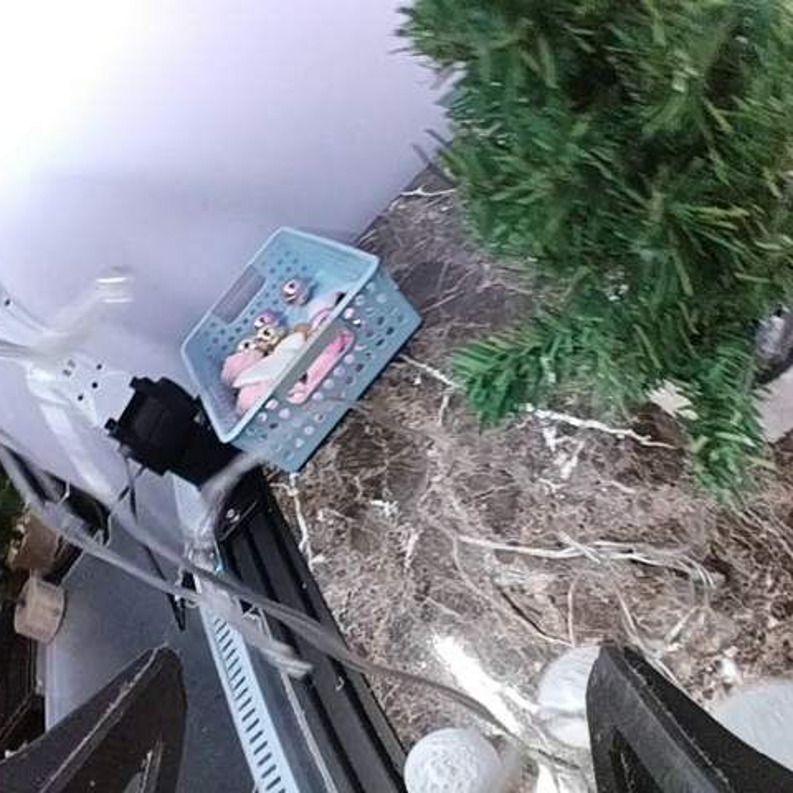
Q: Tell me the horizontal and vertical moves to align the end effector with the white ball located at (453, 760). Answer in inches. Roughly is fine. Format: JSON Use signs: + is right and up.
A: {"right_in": 1, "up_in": -7}
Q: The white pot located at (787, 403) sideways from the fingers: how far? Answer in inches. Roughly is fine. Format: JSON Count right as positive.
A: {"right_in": 8}
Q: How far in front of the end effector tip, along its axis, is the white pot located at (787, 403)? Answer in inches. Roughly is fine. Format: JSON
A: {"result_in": 6}
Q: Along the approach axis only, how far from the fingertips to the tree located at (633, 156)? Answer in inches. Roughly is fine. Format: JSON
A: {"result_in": 3}
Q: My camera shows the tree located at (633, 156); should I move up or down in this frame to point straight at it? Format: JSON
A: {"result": "up"}
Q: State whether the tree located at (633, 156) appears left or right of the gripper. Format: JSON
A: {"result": "right"}
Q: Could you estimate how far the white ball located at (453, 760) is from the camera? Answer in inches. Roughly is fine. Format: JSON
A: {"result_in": 10}
